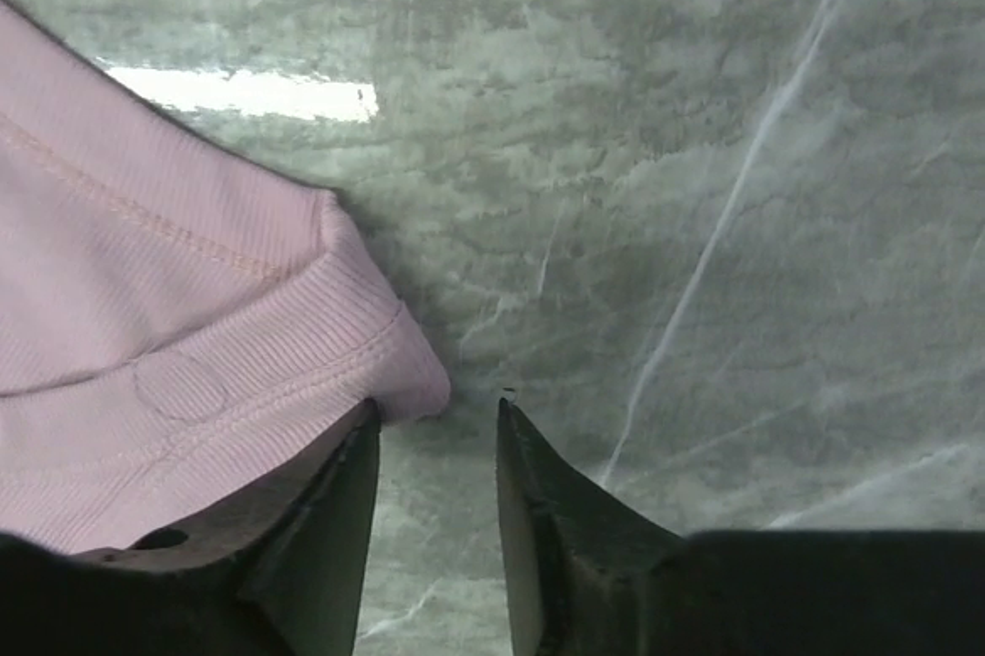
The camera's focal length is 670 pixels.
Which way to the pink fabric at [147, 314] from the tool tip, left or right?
Left.
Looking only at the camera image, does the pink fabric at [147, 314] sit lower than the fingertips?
No.
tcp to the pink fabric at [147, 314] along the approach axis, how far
2 cm.
